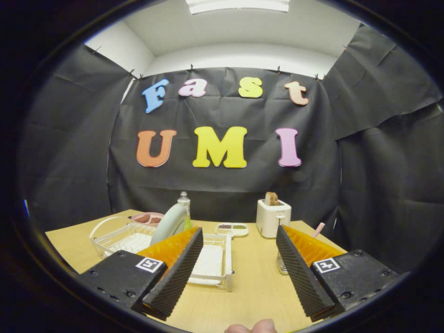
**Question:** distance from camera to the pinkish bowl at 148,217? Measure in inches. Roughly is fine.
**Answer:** 29 inches

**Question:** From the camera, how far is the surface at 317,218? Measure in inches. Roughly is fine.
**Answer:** 32 inches

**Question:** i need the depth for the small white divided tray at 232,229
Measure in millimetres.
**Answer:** 655 millimetres

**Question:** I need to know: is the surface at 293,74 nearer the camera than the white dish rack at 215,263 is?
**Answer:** No

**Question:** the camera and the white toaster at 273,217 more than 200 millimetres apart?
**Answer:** Yes

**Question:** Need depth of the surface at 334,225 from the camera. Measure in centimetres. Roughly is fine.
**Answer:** 79 centimetres

